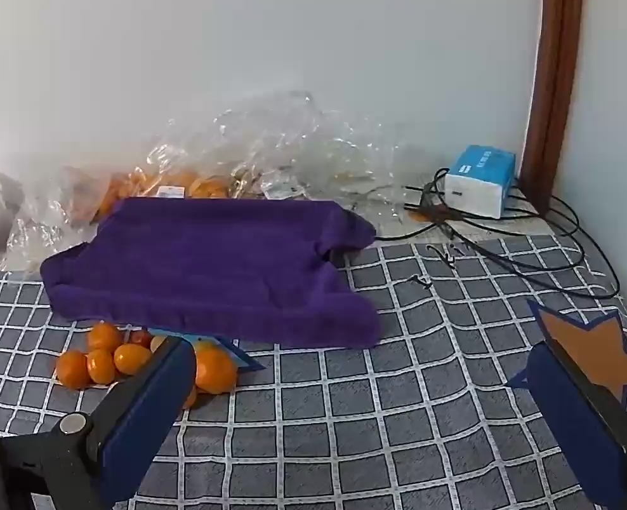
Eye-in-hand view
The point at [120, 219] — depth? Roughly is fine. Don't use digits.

Fifty-two centimetres.

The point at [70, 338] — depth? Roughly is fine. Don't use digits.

Thirty-nine centimetres.

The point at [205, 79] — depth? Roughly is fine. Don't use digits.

Fifty-eight centimetres.

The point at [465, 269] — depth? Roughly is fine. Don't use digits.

Forty-four centimetres.

